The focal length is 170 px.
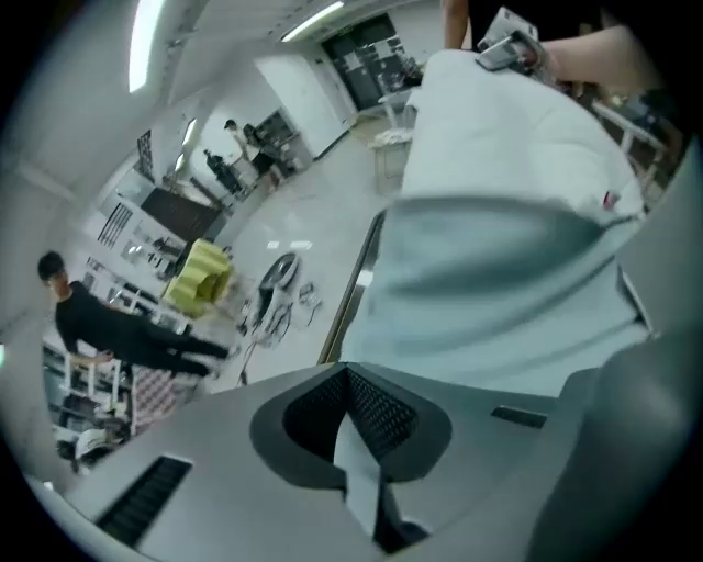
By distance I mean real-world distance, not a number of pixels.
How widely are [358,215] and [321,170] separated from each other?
179.1 centimetres

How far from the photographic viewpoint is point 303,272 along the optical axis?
1423mm

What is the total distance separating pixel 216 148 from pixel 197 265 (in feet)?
14.19

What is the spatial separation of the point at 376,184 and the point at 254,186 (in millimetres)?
2973

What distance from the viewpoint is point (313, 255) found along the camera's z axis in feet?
4.85

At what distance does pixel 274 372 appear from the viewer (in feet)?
3.49

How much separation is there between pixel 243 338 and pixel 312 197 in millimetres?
1951

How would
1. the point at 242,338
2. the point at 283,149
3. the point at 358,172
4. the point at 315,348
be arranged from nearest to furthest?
the point at 315,348 → the point at 242,338 → the point at 358,172 → the point at 283,149

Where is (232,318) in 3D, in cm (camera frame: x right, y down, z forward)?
(-124.2, 40.8, 155.9)

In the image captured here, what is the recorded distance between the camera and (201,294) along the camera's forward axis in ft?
4.46

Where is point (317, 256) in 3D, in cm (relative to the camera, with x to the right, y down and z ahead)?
(-26.2, -22.2, 145.0)

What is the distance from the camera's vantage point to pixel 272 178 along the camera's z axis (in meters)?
3.10

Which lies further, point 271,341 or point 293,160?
point 293,160

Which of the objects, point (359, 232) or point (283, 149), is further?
point (283, 149)

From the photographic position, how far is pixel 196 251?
1109 mm

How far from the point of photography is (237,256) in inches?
90.16

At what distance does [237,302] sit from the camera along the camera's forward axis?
166.2 cm
